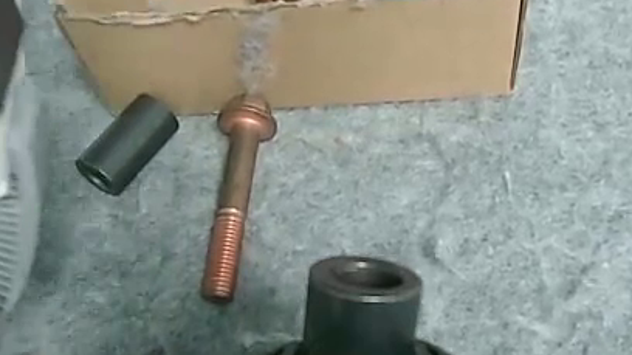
A grasp on the loose sleeve located at 123,144 requires a jaw opening of about 0.018 m.
From where the picture was taken, the loose bolt is about 0.230 m away.
The vector from the black sleeve located at 361,352 to the cardboard box located at 296,50 has a length of 0.153 m.
The cardboard box sits 0.235 m from the camera.
The longest visible dimension of the loose sleeve located at 123,144 is 0.037 m.
Comparing how far the black sleeve located at 361,352 and the loose sleeve located at 123,144 are from the camera, the farther is the loose sleeve.
